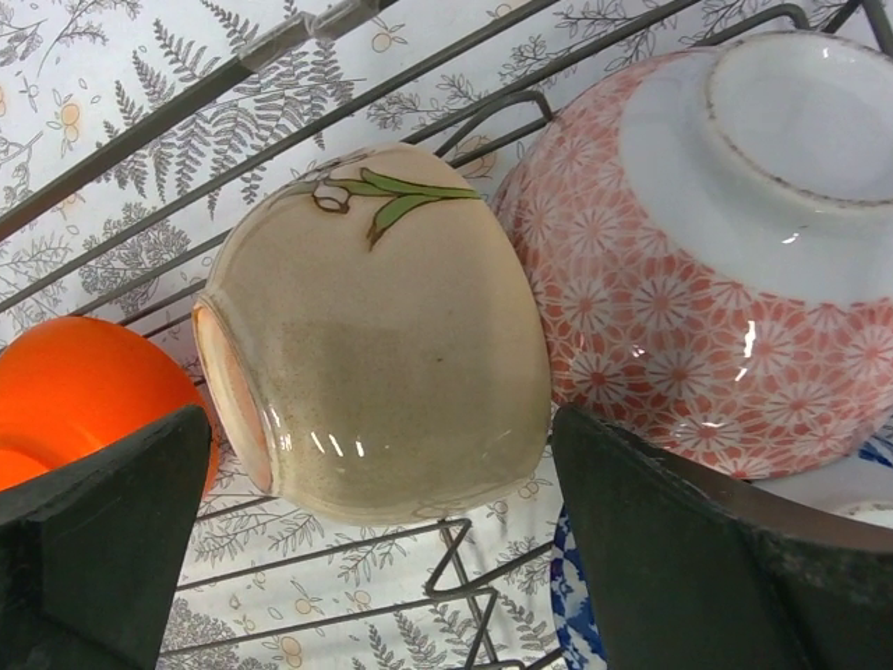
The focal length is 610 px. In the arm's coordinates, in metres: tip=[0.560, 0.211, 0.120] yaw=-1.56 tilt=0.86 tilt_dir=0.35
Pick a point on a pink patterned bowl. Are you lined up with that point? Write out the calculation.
Pink patterned bowl: at (729, 203)
Going straight down, the gripper lands at: (380, 416)
Gap right in the image ~ 0.074 m
Gap up in the image ~ 0.048 m
Image right, in the arm's axes = (cos(yaw), sin(yaw)) = (cos(-1.56), sin(-1.56)) = (0.011, -1.000)
Image up, in the arm's axes = (-sin(yaw), cos(yaw)) = (1.000, 0.011)
Move = gap right * image right + gap up * image up = 0.074 * (0.011, -1.000) + 0.048 * (1.000, 0.011) = (0.049, -0.073) m
Goal = tip + move = (0.560, 0.211) + (0.049, -0.073) = (0.609, 0.138) m
Distance to move = sqrt(0.049**2 + (-0.073)**2) = 0.088 m
Lined up (within 0.02 m)? 0.088 >= 0.02, so no
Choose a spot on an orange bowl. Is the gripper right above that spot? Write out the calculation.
Orange bowl: at (84, 383)
Going straight down, the gripper lands at: (380, 416)
Gap right in the image ~ -0.142 m
Gap up in the image ~ -0.003 m
Image right, in the arm's axes = (cos(yaw), sin(yaw)) = (cos(-1.56), sin(-1.56)) = (0.011, -1.000)
Image up, in the arm's axes = (-sin(yaw), cos(yaw)) = (1.000, 0.011)
Move = gap right * image right + gap up * image up = -0.142 * (0.011, -1.000) + (-0.003) * (1.000, 0.011) = (-0.005, 0.142) m
Goal = tip + move = (0.560, 0.211) + (-0.005, 0.142) = (0.555, 0.353) m
Distance to move = sqrt((-0.005)**2 + 0.142**2) = 0.142 m
Lined up (within 0.02 m)? 0.142 >= 0.02, so no
